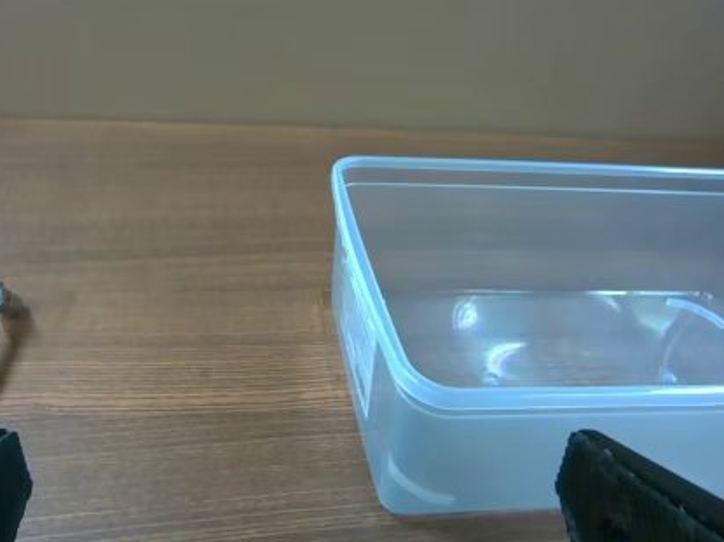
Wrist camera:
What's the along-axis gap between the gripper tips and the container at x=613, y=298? 11.0in or so.
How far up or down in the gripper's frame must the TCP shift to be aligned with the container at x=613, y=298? It's 5.2in down.
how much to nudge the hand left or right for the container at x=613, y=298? That's 8.9in to the right.
